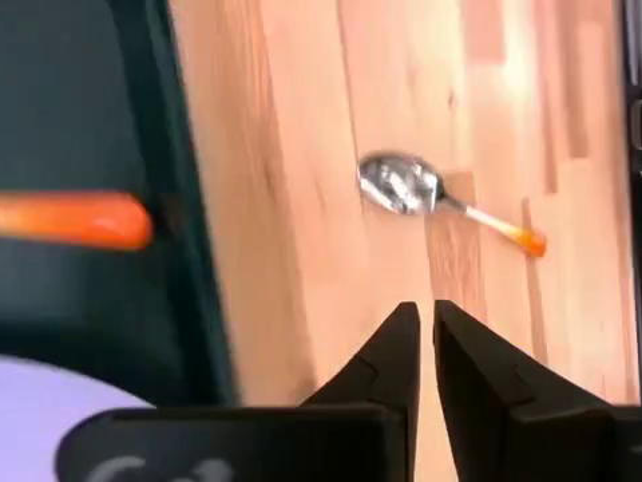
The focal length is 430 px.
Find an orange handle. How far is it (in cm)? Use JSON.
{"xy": [96, 220], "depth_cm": 19.5}
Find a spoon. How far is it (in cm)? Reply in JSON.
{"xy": [400, 180], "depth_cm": 27.3}
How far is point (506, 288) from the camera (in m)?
0.333
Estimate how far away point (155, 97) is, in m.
0.203
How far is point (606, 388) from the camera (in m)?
0.407
